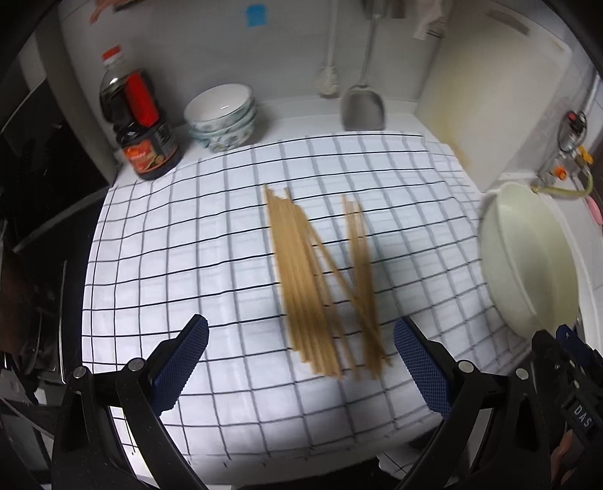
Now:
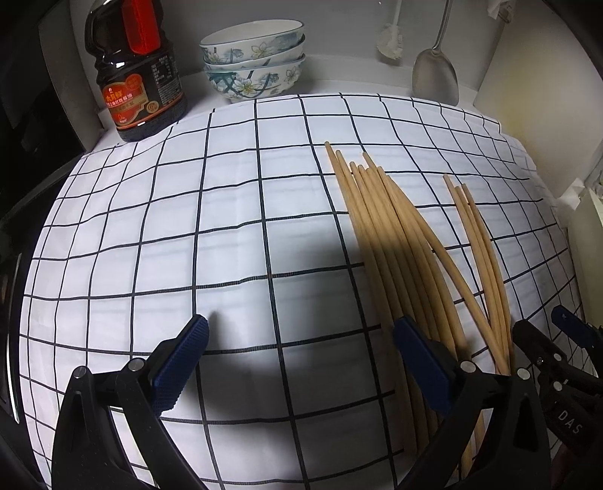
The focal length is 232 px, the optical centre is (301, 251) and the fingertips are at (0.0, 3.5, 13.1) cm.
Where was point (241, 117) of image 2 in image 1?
[216, 168]
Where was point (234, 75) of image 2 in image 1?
[209, 140]
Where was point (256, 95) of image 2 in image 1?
[225, 149]
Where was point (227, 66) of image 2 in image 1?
[204, 134]
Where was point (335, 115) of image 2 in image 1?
[274, 161]
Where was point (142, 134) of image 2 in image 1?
[154, 176]
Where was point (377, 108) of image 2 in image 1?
[304, 149]
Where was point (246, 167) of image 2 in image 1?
[220, 203]
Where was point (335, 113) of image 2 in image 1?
[274, 159]
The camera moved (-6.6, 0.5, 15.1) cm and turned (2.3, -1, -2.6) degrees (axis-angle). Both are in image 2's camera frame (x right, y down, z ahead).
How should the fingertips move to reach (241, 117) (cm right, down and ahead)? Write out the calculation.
Same point in image 1: (216, 168)
Lens distortion: too large to triangulate
Depth by eye ≈ 19.4 cm
Right of the camera ≈ -5.9 cm
Down from the camera ≈ -13.1 cm
From the fingertips = (right, down, depth) - fingertips = (-5.9, -13.1, 19.4) - (0.0, 3.5, 13.1) = (-5.9, -16.6, 6.3) cm
Would closing now pinch that exact spot? no
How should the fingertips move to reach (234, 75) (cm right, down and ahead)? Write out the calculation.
Same point in image 1: (209, 140)
Lens distortion: too large to triangulate
Depth by eye ≈ 17.4 cm
Right of the camera ≈ -6.6 cm
Down from the camera ≈ -17.6 cm
From the fingertips = (right, down, depth) - fingertips = (-6.6, -17.6, 17.4) - (0.0, 3.5, 13.1) = (-6.6, -21.1, 4.3) cm
Would closing now pinch that exact spot? no
